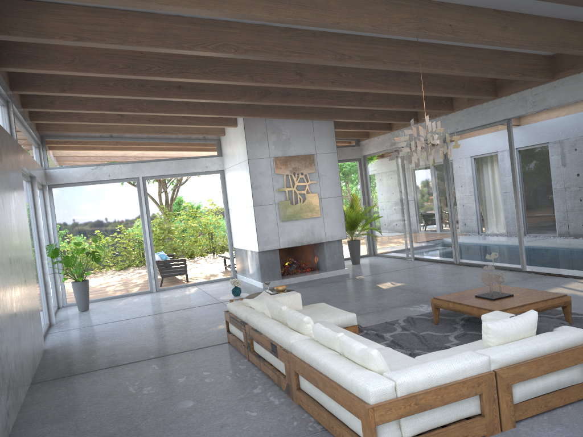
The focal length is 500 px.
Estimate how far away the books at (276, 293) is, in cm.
738.1
